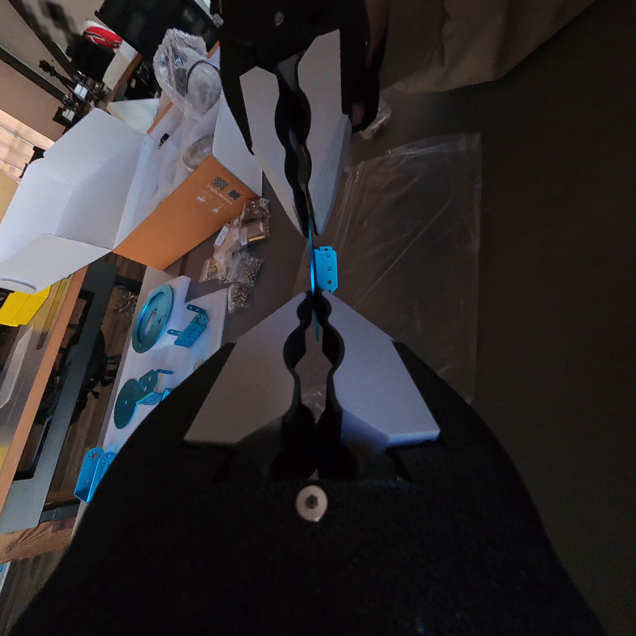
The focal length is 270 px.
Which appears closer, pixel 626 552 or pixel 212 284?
pixel 626 552

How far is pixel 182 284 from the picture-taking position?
439mm

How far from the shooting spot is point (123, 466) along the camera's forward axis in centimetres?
5.9

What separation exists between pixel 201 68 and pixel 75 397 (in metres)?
1.115

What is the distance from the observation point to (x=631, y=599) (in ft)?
0.398

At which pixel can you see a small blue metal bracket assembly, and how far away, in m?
[325,268], 0.143 m

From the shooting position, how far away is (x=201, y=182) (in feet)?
1.178

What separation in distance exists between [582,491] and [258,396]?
181 millimetres

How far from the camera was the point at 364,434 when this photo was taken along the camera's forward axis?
6.7cm

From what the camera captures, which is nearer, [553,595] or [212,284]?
[553,595]

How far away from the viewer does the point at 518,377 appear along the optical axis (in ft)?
0.551

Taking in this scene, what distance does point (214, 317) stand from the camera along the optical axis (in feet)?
1.238

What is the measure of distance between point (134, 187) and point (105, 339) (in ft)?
9.332

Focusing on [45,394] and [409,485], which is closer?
[409,485]

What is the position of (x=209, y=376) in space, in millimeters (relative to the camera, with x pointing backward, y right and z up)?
(-82, -33, -18)

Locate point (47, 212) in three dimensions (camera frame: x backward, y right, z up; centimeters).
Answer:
(-64.9, -65.7, 25.6)

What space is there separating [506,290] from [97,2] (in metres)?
6.856

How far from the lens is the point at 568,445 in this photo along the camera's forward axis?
0.482 ft
